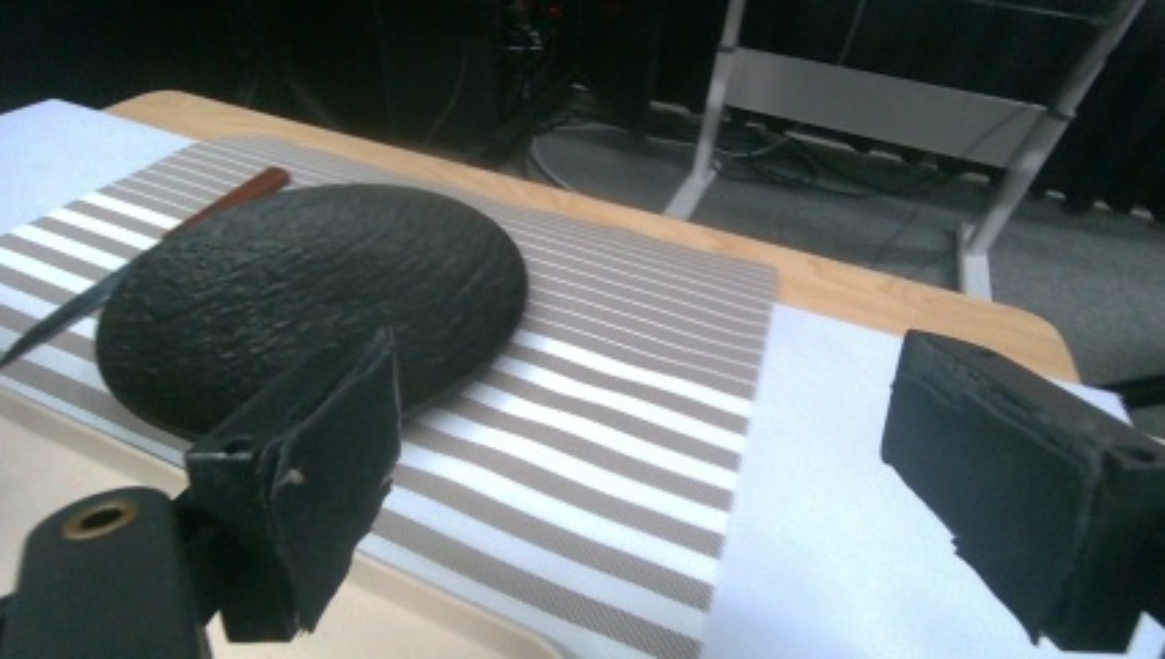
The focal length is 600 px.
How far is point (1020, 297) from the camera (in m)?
1.442
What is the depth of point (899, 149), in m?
1.902
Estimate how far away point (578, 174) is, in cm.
176.4
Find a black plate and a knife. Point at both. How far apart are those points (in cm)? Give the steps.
Black plate: pixel (325, 264), depth ≈ 34.7 cm
Knife: pixel (265, 185), depth ≈ 41.0 cm
Gap across the image ≈ 9.3 cm
Depth gap = 41.0 − 34.7 = 6.3 cm
Total distance = √(gap across the image² + depth gap²) = √(9.3² + 6.3²) = 11.2 cm
